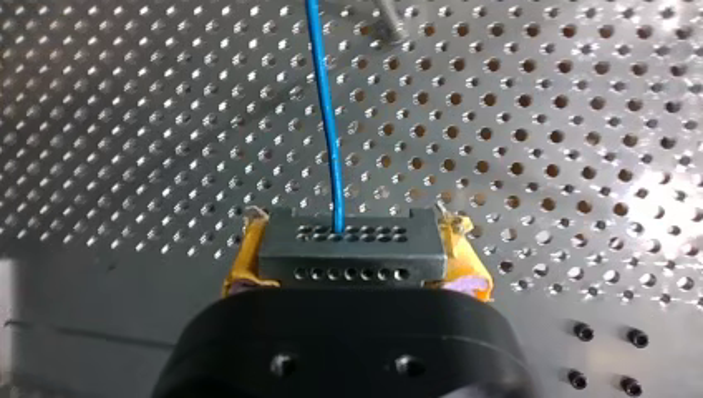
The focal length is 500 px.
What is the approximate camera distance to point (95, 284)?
39.5 cm

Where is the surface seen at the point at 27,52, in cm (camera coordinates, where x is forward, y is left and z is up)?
(38.2, 25.0, 12.3)

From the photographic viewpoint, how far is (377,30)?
1.066ft

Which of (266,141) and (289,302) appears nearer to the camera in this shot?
(289,302)

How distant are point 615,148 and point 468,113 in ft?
0.297

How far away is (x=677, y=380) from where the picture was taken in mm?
313

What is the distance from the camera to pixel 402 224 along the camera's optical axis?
122 mm

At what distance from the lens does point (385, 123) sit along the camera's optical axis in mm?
331

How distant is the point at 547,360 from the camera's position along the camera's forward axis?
328 millimetres

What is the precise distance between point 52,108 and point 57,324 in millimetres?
172

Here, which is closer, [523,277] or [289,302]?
[289,302]

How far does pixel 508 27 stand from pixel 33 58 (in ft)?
1.138

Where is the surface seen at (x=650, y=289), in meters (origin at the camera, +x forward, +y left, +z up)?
(0.310, -0.184, -0.047)

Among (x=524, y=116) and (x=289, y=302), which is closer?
(x=289, y=302)

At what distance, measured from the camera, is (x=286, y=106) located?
346 millimetres

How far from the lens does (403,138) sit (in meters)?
0.331

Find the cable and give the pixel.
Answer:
(327, 106)

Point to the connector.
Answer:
(349, 249)

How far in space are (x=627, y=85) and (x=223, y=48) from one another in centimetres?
26.2
